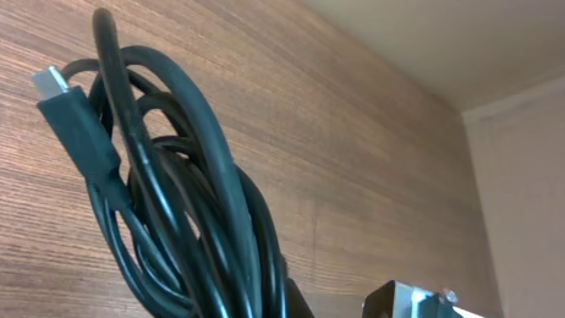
does the surface at (530, 223) exceed 10 inches in distance from the camera
Answer in JSON. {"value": true}
does the surface at (60, 60) exceed 20 inches in distance from the camera
Answer in JSON. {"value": false}
does the surface at (407, 1) exceed 10 inches in distance from the camera
Answer in JSON. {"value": true}
does the surface at (519, 132) exceed 20 inches in distance from the camera
Answer in JSON. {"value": true}
does the surface at (325, 93) exceed 30 inches in distance from the camera
Answer in JSON. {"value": false}
does the surface at (324, 256) exceed 42 inches in distance from the camera
Answer in JSON. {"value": false}
